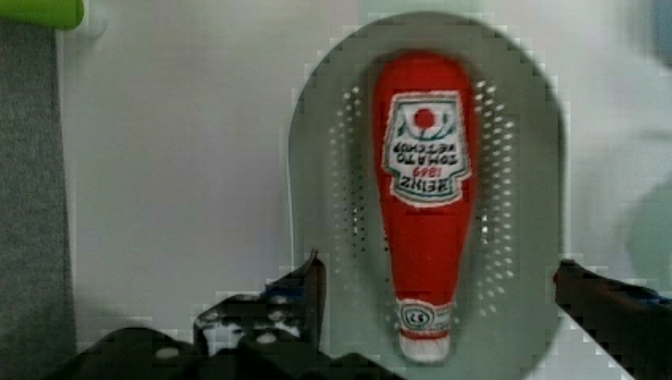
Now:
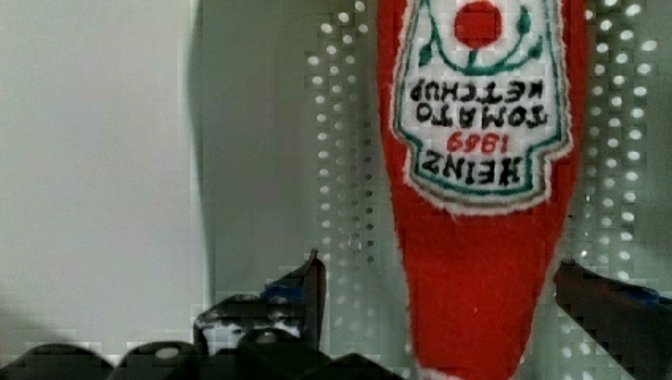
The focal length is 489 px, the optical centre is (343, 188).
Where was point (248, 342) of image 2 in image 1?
on the gripper
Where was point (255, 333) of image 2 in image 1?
on the gripper
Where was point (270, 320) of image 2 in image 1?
on the gripper
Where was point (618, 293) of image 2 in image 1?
on the gripper
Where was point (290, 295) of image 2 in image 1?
on the gripper
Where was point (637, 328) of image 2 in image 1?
on the gripper
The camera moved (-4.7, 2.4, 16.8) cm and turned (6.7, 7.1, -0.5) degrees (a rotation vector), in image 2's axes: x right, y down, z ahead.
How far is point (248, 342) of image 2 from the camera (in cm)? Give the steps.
Same point in image 1: it moves with the camera, so can't triangulate
Depth ≈ 10.0 cm
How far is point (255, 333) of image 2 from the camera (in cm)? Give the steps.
Same point in image 1: it moves with the camera, so can't triangulate
Depth ≈ 10.3 cm
